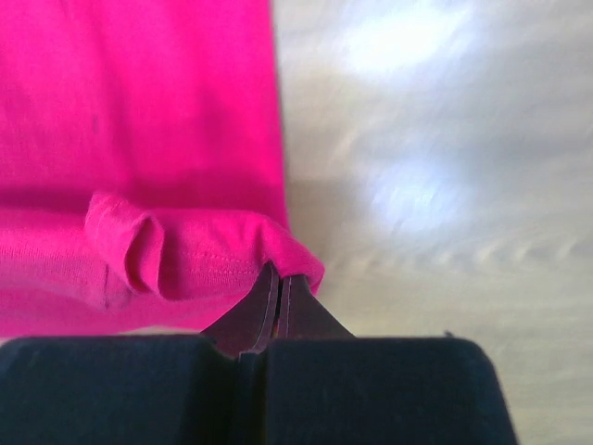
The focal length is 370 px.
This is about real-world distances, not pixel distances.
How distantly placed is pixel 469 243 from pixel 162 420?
0.205 m

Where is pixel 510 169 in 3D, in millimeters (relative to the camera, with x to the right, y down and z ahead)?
(111, -29, 189)

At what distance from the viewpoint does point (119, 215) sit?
157 millimetres

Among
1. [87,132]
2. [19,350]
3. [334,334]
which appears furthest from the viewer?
[87,132]

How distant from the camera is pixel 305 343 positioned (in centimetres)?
3.4

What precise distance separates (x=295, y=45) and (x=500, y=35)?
0.096m

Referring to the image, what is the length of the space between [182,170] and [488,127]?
15.7 centimetres

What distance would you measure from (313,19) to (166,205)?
11.7cm

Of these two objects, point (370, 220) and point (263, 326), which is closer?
point (263, 326)

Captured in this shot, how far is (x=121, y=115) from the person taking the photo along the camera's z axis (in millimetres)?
180

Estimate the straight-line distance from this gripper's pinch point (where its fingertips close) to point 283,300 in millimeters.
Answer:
46

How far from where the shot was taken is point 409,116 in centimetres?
18.2

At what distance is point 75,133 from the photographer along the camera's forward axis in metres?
0.184

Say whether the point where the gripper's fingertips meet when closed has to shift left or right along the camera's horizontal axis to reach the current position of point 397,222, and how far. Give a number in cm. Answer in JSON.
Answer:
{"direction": "right", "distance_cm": 6.1}

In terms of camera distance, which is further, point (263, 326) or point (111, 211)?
point (111, 211)

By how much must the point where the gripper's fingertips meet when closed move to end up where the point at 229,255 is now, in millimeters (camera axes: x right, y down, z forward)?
(-24, -6, 6)

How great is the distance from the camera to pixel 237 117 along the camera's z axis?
0.179 m

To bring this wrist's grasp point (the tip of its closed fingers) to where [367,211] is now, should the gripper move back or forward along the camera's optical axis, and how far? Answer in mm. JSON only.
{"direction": "forward", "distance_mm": 52}

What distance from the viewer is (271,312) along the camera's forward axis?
0.308ft

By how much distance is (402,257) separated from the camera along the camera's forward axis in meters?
0.210

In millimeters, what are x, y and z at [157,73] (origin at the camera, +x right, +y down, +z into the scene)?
(-68, -72, 173)

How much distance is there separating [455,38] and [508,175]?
7.5 cm

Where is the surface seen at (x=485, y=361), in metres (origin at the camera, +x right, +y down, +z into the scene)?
(0.017, 0.013, 0.033)

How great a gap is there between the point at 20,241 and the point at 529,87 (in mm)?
253

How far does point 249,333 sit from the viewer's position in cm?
8.0

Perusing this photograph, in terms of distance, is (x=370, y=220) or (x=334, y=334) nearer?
(x=334, y=334)

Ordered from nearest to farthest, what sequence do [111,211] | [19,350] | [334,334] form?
[19,350] → [334,334] → [111,211]
